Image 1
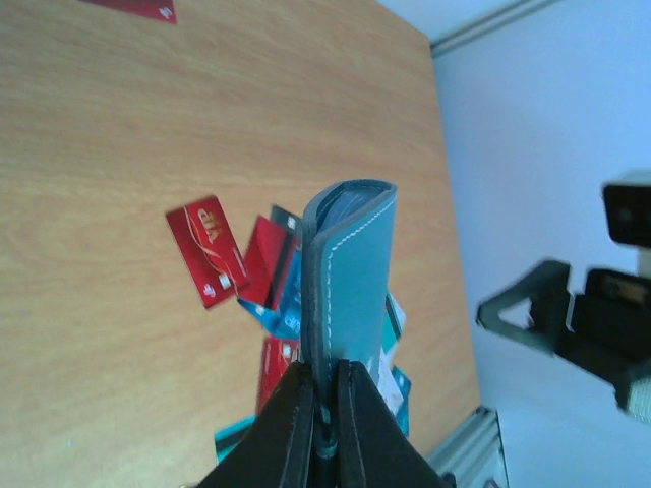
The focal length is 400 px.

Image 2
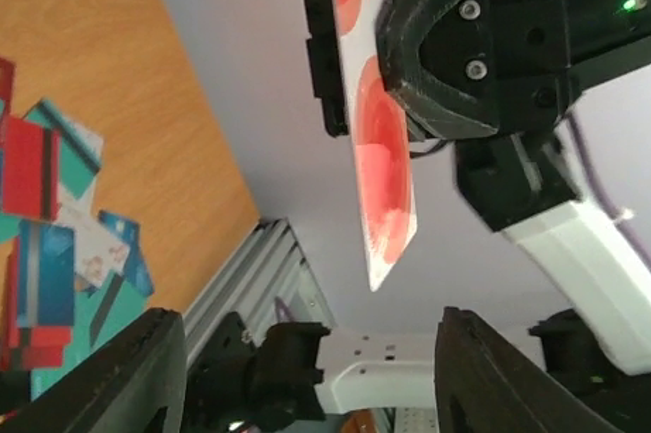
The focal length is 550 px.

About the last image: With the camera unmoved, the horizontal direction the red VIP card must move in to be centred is right.
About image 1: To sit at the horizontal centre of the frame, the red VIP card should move right.
